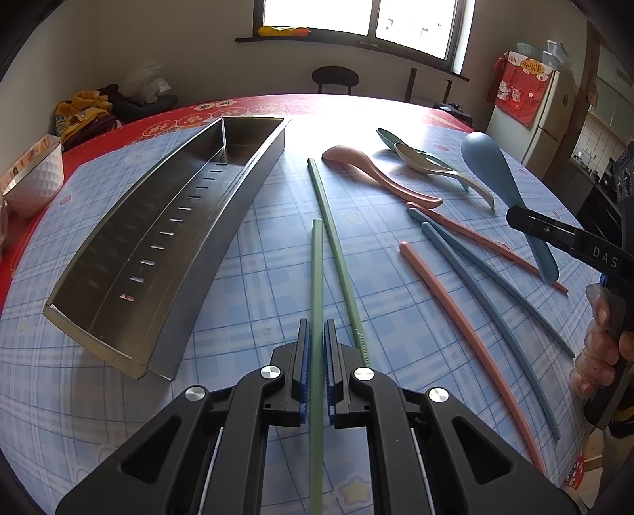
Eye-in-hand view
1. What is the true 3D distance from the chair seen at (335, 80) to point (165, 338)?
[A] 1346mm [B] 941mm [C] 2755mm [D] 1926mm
A
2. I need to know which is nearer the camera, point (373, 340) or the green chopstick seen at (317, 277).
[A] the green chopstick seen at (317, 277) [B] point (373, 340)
B
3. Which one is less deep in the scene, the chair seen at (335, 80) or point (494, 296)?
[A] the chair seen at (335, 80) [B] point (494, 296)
B
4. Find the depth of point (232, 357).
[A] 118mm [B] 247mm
A
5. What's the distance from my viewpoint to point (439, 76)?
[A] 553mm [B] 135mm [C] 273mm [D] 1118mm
D
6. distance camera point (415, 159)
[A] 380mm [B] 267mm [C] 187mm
B
